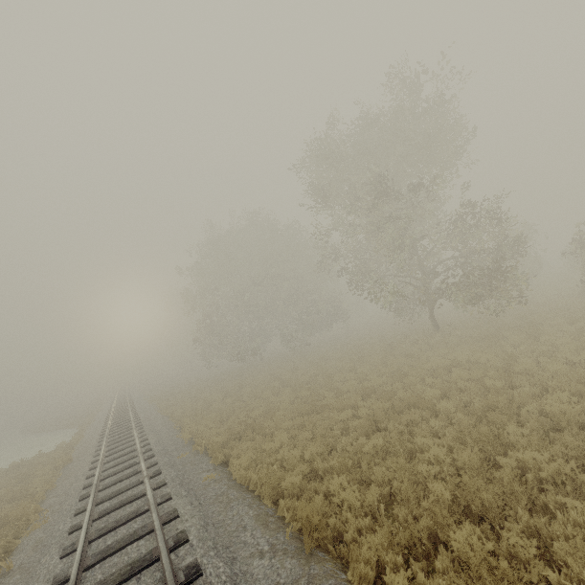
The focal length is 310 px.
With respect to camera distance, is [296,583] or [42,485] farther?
[42,485]

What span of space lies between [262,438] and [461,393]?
24.0ft

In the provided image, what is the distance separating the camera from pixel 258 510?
7.05 meters

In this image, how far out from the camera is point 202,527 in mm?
6736

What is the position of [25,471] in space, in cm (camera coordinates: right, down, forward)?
(-1488, 995, 1711)

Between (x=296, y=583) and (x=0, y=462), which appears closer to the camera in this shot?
(x=296, y=583)

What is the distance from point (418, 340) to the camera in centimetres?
1972

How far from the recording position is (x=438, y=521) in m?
5.22

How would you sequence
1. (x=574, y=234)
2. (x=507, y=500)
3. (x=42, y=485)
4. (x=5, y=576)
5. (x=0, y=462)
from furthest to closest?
(x=0, y=462)
(x=574, y=234)
(x=42, y=485)
(x=5, y=576)
(x=507, y=500)

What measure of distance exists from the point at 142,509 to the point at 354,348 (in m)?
19.3

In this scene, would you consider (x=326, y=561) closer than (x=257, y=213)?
Yes

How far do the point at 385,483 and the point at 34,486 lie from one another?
1630cm

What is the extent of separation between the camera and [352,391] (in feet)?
45.3

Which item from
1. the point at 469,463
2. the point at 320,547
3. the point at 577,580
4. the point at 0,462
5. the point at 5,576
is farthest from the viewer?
the point at 0,462

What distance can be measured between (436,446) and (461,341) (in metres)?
11.5

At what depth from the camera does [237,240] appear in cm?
3355

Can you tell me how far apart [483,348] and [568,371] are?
18.7 ft

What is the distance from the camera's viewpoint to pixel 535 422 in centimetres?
710

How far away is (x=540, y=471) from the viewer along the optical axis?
588cm

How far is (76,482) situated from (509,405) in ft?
53.1

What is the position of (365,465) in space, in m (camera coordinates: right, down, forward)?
(1.76, 4.21, 7.52)

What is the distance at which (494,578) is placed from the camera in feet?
13.3

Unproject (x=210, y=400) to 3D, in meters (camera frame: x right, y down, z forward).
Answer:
(-5.86, 7.67, 21.83)
